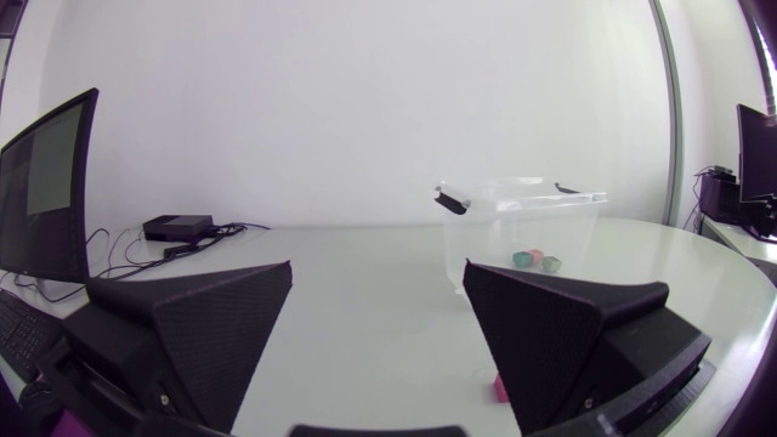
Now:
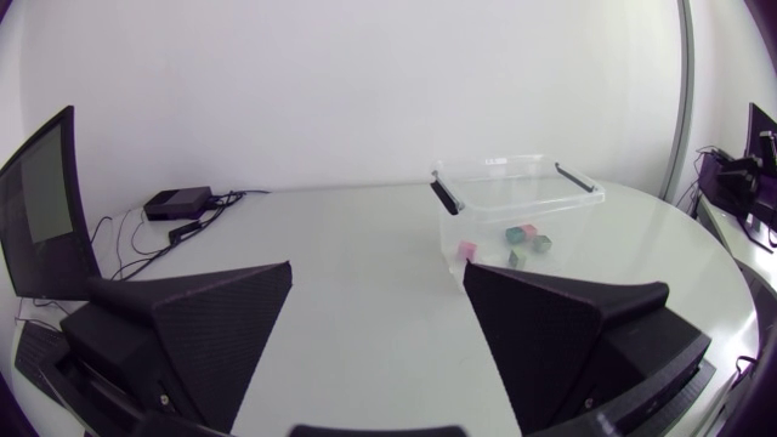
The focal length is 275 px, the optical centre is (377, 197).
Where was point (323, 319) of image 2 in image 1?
[316, 332]
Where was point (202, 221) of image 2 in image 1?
[199, 245]
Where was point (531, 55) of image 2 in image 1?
[525, 97]
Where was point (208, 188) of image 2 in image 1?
[209, 217]
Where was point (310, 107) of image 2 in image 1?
[317, 144]
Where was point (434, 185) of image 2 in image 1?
[438, 197]
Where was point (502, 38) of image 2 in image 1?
[497, 81]
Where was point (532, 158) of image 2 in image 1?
[532, 181]
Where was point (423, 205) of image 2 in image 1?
[426, 242]
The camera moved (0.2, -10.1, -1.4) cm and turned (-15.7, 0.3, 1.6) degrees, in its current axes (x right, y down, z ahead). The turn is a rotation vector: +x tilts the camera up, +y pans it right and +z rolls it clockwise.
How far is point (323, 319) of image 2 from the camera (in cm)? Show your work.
In image 1: (316, 332)
Lens distortion: too large to triangulate
Depth by eye: about 39.3 cm
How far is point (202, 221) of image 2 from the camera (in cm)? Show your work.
In image 1: (199, 245)
Lens distortion: too large to triangulate
Depth by eye: about 67.3 cm
